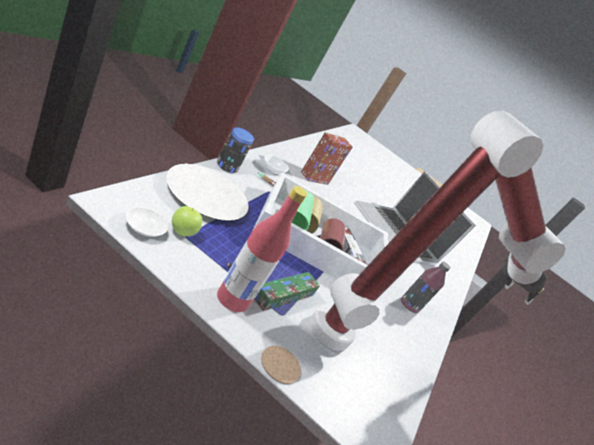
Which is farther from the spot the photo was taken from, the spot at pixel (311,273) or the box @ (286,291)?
spot at pixel (311,273)
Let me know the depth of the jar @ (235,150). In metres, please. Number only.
1.40
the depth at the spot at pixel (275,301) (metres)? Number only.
1.04
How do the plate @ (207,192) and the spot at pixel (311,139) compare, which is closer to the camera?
plate @ (207,192)
